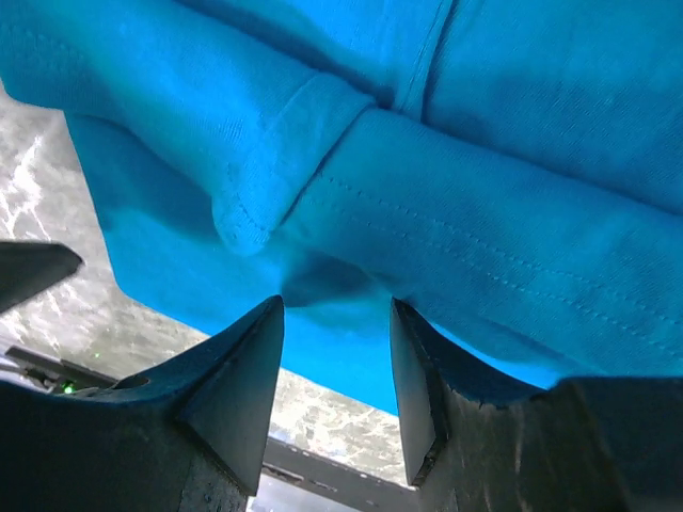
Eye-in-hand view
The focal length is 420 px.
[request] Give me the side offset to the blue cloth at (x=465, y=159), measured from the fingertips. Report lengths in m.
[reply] Right by 0.030 m
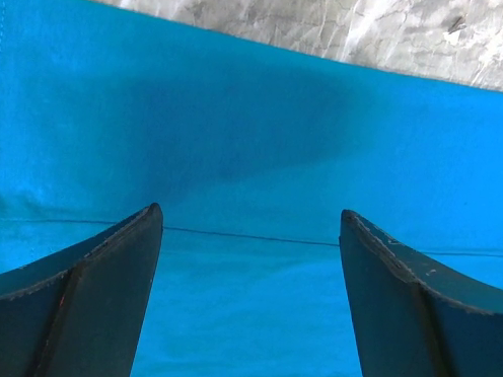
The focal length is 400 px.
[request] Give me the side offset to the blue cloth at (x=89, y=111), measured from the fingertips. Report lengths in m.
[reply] Left by 0.062 m
